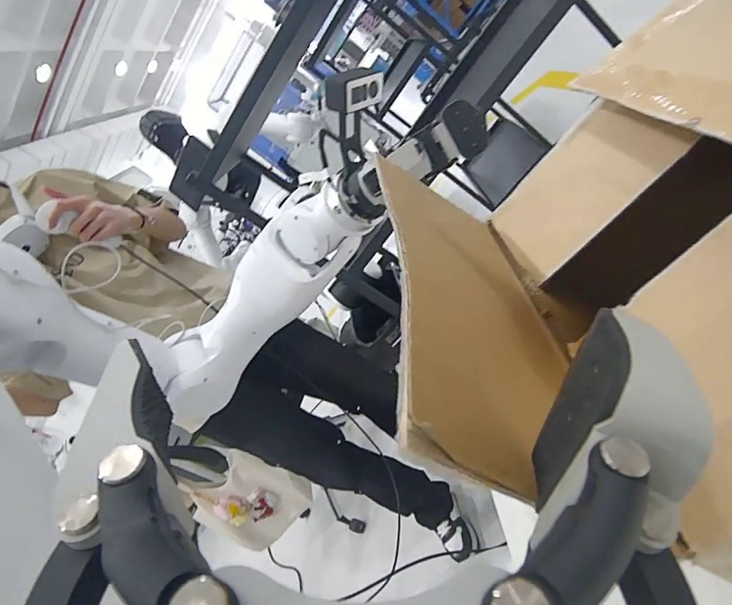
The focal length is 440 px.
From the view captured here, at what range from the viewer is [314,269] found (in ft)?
1.894

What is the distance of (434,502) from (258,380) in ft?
1.886

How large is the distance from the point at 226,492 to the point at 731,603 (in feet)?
4.405

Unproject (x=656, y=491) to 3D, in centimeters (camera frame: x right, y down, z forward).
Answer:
(5.3, 3.5, 7.6)

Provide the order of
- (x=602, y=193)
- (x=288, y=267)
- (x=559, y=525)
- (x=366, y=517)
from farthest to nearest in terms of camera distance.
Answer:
(x=366, y=517)
(x=288, y=267)
(x=602, y=193)
(x=559, y=525)

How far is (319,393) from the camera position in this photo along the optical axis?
104.8 centimetres

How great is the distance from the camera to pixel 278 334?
3.233 ft

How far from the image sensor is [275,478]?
1.393 m

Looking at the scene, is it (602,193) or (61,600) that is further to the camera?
(602,193)

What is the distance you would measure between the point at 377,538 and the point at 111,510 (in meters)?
1.530

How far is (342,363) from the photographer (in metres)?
1.062

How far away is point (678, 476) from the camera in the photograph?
75 millimetres

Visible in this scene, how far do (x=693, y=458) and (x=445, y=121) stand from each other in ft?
1.440

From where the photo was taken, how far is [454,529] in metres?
1.169

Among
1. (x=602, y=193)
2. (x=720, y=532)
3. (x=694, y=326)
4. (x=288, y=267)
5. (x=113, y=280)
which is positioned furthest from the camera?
(x=113, y=280)

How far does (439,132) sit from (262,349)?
662 mm

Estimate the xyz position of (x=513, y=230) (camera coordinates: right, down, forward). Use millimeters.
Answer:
(110, -51, 324)

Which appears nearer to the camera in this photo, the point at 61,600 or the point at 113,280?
the point at 61,600

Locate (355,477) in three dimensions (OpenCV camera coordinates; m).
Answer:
(-0.029, 0.441, 1.084)

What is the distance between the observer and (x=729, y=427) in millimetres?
150

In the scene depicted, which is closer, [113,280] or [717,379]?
[717,379]

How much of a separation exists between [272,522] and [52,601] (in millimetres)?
1552

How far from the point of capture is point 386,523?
1417 mm
